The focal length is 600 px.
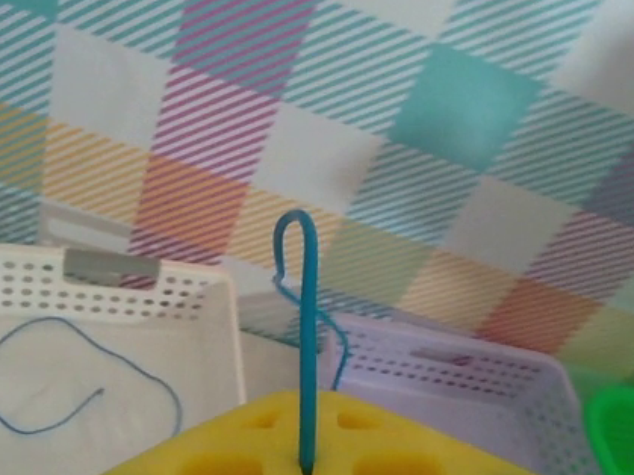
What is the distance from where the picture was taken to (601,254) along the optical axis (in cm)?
52.9

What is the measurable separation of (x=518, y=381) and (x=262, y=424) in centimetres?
59.9

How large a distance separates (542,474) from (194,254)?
0.401 metres

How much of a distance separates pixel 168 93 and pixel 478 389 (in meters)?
0.430

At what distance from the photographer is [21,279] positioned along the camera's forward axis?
493mm

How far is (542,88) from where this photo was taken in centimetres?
42.9

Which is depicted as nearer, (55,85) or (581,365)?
(55,85)

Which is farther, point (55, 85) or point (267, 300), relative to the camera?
point (267, 300)

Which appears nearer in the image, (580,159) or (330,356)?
(580,159)

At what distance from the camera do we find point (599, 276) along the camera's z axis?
54.5 centimetres

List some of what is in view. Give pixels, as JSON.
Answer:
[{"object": "thin blue cable", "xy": [307, 319]}]

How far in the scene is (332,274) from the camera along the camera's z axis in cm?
56.9

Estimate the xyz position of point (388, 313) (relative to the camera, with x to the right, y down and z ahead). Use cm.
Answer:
(7.0, 7.5, 59.9)

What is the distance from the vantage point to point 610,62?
0.412m

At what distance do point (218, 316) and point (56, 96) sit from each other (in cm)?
23.1

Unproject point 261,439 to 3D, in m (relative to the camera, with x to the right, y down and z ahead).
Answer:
(-0.007, 0.025, 0.076)

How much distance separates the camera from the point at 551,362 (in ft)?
2.002

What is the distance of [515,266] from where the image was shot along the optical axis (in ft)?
1.791
